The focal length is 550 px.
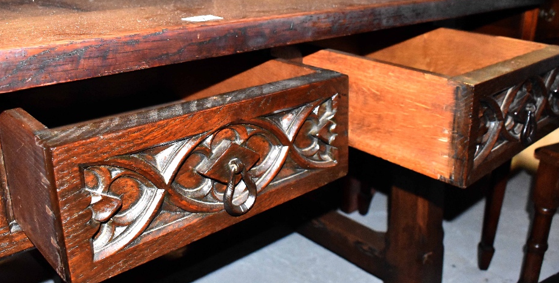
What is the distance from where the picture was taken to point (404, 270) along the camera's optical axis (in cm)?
140

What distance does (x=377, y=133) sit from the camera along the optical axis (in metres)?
0.95

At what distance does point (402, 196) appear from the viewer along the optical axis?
136cm

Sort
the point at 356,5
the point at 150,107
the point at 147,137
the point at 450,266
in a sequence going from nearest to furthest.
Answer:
the point at 147,137
the point at 356,5
the point at 150,107
the point at 450,266

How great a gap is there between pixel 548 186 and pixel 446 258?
60 cm

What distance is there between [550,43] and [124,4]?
2.99 metres

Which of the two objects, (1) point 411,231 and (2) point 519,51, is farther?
(1) point 411,231

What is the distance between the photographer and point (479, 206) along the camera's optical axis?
7.41ft

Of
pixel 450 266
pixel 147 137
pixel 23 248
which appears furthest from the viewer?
pixel 450 266

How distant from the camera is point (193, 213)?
72cm

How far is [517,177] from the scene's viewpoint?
2534 mm

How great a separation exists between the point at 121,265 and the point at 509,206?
197 cm

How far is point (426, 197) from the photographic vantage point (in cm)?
131

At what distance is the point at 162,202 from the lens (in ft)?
2.24

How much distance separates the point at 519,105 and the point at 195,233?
59 cm

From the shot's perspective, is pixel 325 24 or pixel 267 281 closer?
pixel 325 24

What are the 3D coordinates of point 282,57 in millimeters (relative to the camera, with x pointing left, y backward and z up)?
(-6, -1062, 161)

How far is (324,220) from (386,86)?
91 centimetres

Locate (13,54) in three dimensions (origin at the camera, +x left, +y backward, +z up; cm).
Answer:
(28, -58, 9)

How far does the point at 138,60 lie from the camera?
2.23 ft

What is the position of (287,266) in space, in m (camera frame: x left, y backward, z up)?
(-0.03, -1.86, -0.42)

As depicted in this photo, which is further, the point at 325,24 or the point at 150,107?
the point at 150,107

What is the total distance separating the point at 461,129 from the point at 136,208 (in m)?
0.48
